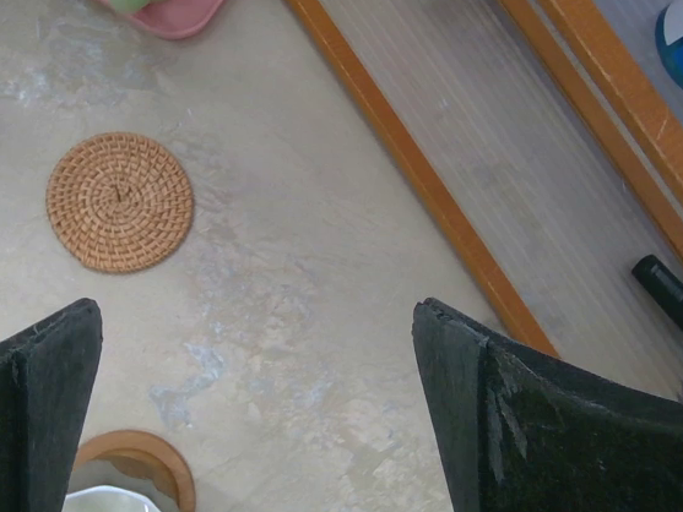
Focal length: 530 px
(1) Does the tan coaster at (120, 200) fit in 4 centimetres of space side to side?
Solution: No
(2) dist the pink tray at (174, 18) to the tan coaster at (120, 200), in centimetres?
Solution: The distance is about 14.5 centimetres.
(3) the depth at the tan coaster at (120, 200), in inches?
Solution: Somewhere near 14.5 inches.
